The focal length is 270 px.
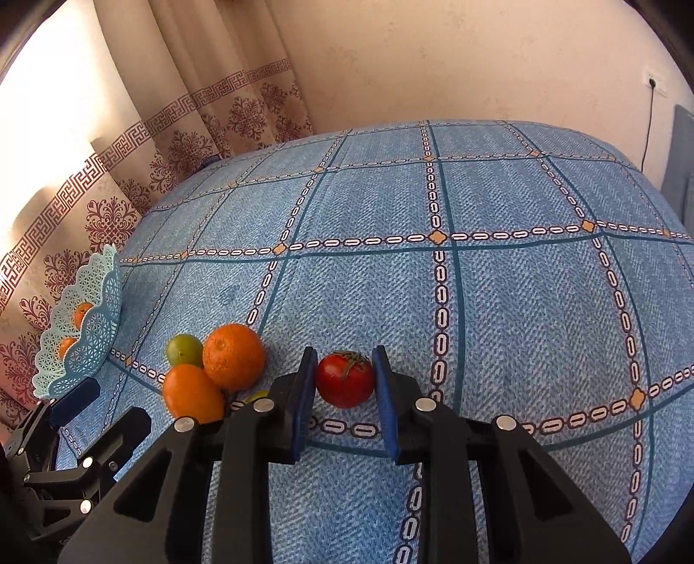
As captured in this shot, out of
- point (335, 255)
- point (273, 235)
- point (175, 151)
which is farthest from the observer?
point (175, 151)

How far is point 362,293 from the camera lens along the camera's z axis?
17.1 cm

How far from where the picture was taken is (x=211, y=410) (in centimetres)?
12.5

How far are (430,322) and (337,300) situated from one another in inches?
2.39

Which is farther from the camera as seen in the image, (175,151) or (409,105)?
(409,105)

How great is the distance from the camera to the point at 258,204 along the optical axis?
10.89 inches

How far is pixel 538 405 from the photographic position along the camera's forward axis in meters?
0.096

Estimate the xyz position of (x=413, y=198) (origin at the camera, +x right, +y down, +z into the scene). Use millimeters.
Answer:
(58, -75, 213)

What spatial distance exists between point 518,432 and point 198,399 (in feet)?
0.486

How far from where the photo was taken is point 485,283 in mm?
148

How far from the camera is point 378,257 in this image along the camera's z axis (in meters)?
0.186

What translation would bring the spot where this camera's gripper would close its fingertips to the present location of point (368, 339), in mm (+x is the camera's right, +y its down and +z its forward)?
(12, -7, 20)

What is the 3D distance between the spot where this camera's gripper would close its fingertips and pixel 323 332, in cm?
3.5

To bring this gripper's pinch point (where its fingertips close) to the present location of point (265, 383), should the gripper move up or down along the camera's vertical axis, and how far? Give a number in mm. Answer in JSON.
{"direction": "down", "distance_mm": 20}

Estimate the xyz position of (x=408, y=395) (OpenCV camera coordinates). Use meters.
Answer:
(0.022, 0.038, 0.086)

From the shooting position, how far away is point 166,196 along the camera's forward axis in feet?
1.414

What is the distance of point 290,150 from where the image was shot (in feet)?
1.241

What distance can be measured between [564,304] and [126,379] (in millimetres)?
342

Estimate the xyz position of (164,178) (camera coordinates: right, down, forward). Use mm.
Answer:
(-385, -231, 442)

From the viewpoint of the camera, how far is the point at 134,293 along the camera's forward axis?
0.818 ft

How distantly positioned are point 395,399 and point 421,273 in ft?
0.329

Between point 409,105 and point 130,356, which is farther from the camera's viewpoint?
point 409,105

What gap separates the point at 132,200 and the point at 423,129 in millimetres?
586

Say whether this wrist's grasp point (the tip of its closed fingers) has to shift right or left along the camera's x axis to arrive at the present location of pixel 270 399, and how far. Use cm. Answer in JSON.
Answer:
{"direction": "left", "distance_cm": 2.7}

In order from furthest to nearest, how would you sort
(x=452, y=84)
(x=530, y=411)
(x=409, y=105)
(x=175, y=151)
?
1. (x=409, y=105)
2. (x=452, y=84)
3. (x=175, y=151)
4. (x=530, y=411)

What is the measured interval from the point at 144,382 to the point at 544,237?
32.9 centimetres
